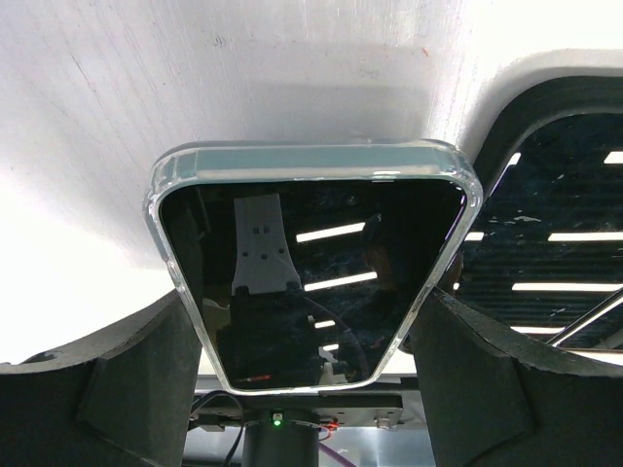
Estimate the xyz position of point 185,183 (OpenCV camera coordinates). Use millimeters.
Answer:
(-27, -12, 79)

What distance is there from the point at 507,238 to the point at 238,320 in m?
0.09

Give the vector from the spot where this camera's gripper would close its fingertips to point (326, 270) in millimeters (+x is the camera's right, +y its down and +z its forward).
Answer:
(5, -8, -42)

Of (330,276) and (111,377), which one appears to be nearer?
(111,377)

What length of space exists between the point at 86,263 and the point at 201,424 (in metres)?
0.25

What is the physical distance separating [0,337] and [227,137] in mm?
224

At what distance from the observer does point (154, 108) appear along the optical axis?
96 mm

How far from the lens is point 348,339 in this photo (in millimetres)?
140

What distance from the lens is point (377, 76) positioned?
0.287ft

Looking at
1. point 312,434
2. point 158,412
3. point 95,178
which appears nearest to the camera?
point 158,412

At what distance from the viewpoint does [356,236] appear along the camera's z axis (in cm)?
9.7

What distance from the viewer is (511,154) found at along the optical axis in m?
0.09

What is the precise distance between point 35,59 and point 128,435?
0.280ft

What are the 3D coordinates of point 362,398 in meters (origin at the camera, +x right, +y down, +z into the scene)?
(0.039, 0.128, 0.307)

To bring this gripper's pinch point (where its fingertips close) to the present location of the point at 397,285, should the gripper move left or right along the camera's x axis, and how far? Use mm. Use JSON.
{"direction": "right", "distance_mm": 27}

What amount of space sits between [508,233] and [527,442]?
0.219ft

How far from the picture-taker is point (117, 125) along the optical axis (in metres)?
0.10

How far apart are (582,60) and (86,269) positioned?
18.1cm

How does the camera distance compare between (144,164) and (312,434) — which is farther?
(312,434)

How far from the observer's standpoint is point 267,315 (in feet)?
0.40

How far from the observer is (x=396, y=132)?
10.0cm

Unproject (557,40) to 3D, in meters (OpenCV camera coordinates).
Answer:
(0.052, -0.042, 0.080)

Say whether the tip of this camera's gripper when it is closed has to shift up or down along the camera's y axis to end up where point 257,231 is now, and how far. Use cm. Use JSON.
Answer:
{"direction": "up", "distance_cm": 1.9}

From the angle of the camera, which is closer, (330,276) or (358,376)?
(330,276)

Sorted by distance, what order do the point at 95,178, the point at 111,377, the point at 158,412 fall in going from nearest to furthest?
1. the point at 111,377
2. the point at 158,412
3. the point at 95,178

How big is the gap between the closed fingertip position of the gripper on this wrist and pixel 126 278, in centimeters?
8.2

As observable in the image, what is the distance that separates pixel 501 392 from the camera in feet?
0.23
